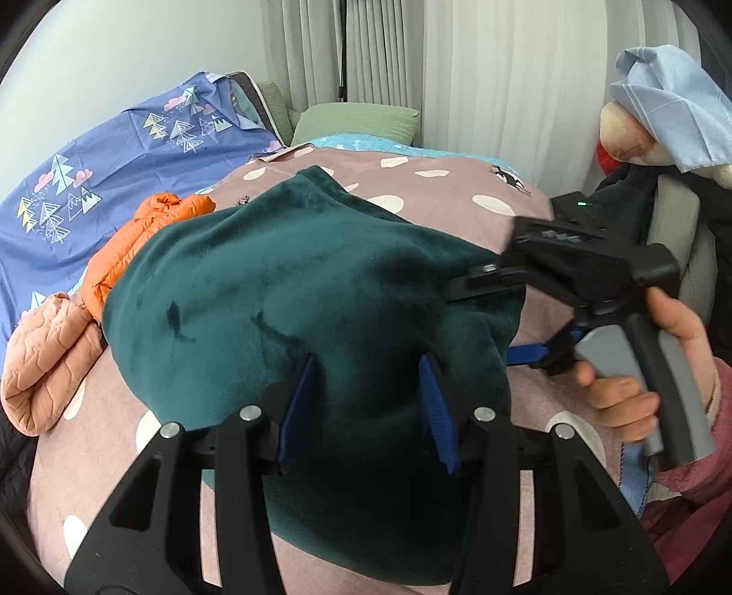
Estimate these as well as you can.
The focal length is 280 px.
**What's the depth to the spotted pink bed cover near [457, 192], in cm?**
The spotted pink bed cover near [457, 192] sits about 39.0 cm away.

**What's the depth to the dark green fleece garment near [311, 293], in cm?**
It's about 13.0 cm away.

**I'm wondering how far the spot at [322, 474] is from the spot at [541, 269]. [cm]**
I'd say 13.8 cm.

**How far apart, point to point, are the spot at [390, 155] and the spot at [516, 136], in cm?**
It's about 49.1 cm.

